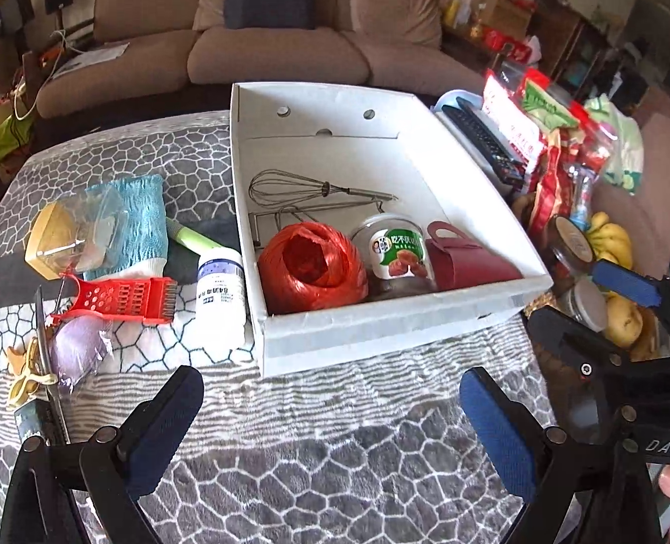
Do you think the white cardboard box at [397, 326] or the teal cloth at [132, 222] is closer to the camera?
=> white cardboard box
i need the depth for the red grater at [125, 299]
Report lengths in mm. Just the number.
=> 272
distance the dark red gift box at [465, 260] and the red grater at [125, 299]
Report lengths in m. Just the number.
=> 0.369
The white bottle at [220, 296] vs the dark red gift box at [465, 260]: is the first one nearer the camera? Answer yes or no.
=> yes
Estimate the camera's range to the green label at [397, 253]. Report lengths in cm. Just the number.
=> 27.9
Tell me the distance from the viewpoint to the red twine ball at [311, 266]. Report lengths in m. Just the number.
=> 0.253
